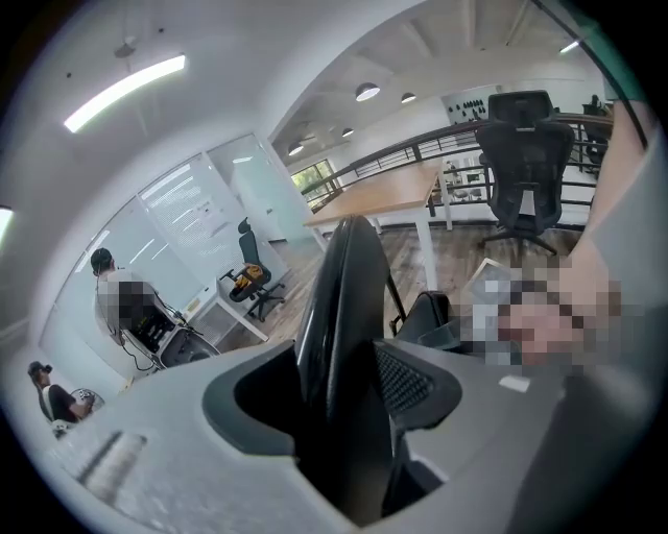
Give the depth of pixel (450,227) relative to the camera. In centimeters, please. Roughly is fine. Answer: I'd estimate 146 cm.
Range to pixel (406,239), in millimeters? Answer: It's roughly 1761 mm from the lens.
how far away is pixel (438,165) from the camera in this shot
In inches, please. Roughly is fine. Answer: Somewhere near 38 in.
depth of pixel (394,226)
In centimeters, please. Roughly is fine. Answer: 206 cm from the camera.
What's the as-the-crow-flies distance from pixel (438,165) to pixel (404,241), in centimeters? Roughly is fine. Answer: Just about 93 cm.
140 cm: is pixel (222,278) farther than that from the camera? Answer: yes
